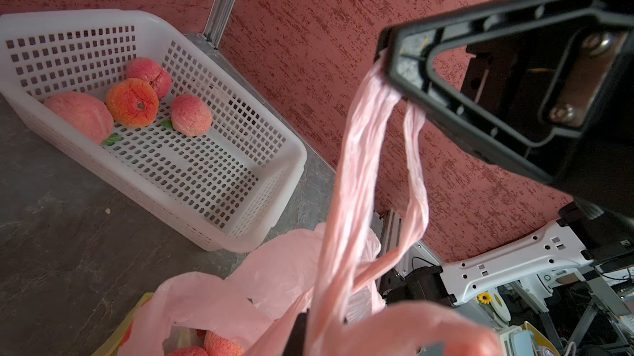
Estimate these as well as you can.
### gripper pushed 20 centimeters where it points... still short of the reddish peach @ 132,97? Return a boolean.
true

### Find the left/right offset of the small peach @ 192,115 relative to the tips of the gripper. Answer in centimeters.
21.3 centimeters left

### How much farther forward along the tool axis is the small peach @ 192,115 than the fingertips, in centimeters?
34.7 centimeters

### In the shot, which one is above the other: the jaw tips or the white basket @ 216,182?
the white basket @ 216,182

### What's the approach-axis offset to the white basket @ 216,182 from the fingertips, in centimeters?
32.2 centimeters

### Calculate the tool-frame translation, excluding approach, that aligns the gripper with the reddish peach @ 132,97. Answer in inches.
10.6 inches left / 1.4 inches up

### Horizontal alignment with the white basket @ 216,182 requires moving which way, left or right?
left

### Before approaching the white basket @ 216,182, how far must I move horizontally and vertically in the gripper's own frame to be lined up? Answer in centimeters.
18.4 centimeters left / 10.2 centimeters down

